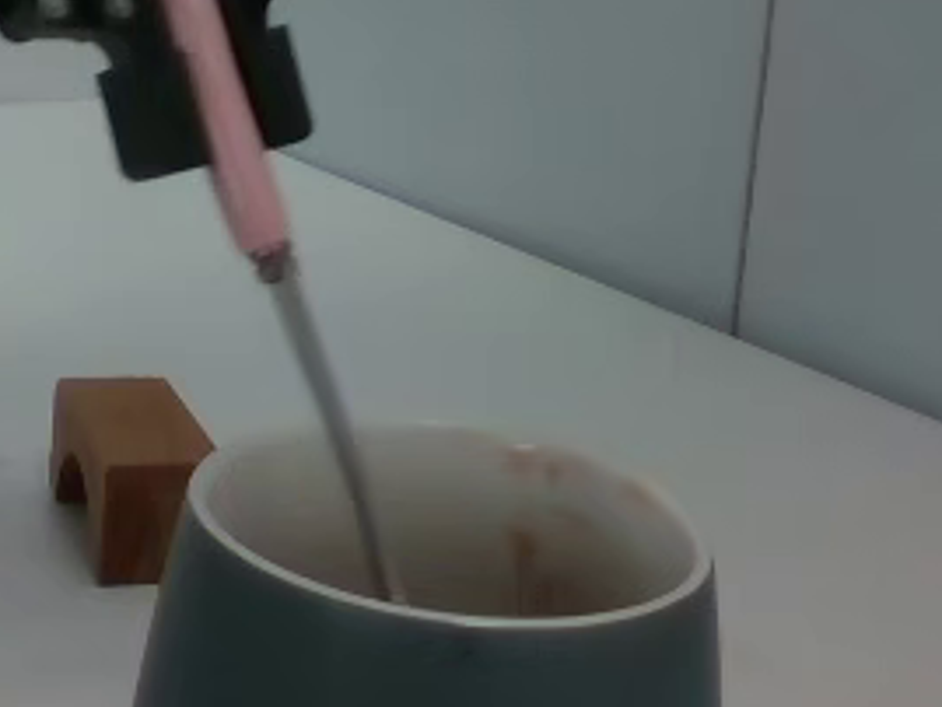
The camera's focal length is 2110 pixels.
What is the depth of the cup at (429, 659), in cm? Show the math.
Physical size ≈ 8.2 cm
Edges: (145, 659), (716, 659)
Size in the image = 716 - 145 = 571 px
Depth = focal length × physical size / size in the image = 2110 × 8.2 / 571 = 30.3 cm
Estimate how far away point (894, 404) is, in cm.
67.3
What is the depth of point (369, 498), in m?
0.341
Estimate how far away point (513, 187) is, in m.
0.820
